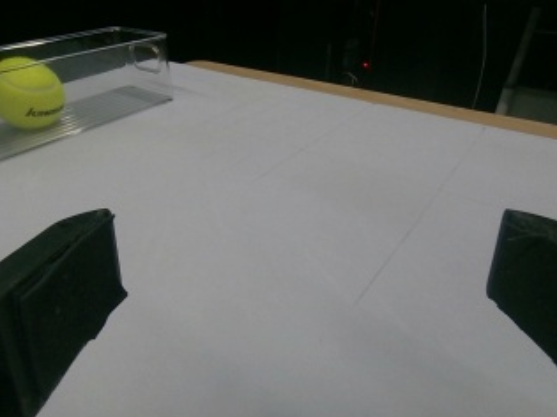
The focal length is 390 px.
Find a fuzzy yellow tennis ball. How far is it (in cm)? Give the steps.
Position in the image: (23, 87)
Edge pixels: (14, 124), (35, 62)
Size in pixels = √((35 - 14)² + (124 - 62)²) = 65 px
True size ≈ 5.6 cm
Depth = focal length × true size / size in pixels = 390 × 5.6 / 65 = 33.6 cm
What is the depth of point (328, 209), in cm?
26.3
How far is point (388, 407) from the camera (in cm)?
15.0
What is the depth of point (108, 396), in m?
0.155
